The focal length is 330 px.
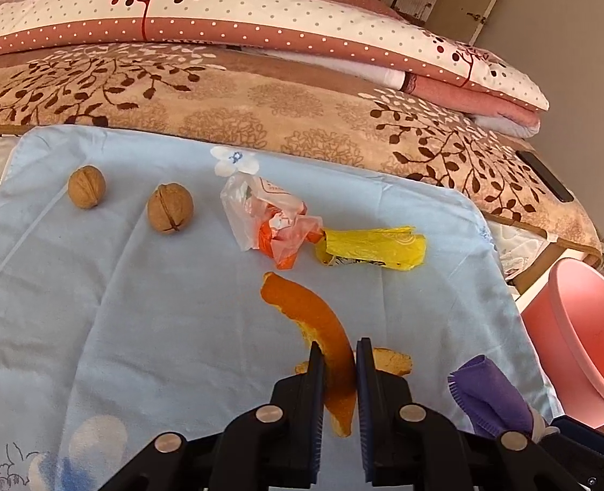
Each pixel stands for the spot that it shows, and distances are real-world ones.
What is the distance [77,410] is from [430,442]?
17.5cm

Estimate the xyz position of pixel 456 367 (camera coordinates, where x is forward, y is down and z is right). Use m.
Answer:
(0.215, 0.090, 0.113)

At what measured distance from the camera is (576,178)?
1174mm

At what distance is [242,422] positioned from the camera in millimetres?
74

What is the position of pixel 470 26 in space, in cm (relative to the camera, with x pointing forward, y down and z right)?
(194.4, -177.5, 126.0)

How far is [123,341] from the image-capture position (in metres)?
0.17

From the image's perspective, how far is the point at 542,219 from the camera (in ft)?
1.51

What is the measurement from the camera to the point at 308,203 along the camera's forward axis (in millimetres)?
297

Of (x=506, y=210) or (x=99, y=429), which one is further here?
(x=506, y=210)

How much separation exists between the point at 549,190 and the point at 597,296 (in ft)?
0.89

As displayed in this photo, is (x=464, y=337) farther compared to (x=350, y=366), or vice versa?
(x=464, y=337)

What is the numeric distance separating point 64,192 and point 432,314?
329 millimetres

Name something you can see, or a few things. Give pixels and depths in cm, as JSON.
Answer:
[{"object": "peel", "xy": [323, 330], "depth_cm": 11.4}]

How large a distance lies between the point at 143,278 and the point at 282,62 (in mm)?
466

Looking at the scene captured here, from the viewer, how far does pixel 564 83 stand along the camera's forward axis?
1219 millimetres

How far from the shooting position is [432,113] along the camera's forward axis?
1.813ft

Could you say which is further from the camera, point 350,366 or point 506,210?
point 506,210

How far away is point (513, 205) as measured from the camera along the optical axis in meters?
0.45
